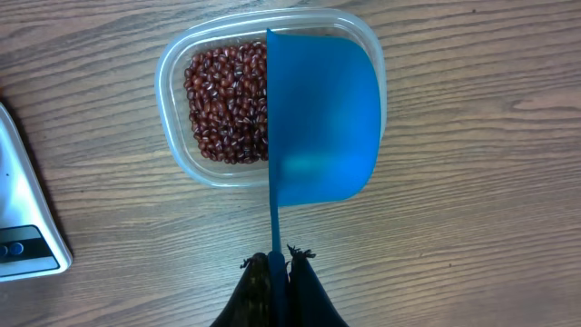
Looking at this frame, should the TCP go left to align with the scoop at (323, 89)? No
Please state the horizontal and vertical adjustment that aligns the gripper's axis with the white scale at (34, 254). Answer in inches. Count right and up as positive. -9.7, -5.1
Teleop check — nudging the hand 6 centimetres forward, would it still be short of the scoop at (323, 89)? Yes
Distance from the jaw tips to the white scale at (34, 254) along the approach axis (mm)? 147
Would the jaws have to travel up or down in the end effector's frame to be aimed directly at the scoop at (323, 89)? up
